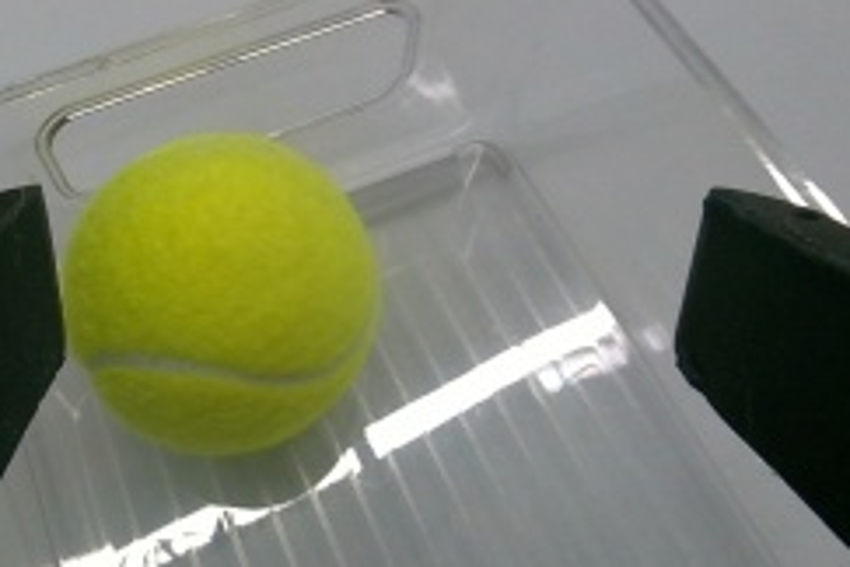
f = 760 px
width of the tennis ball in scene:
6 cm.
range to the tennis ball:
13 cm.
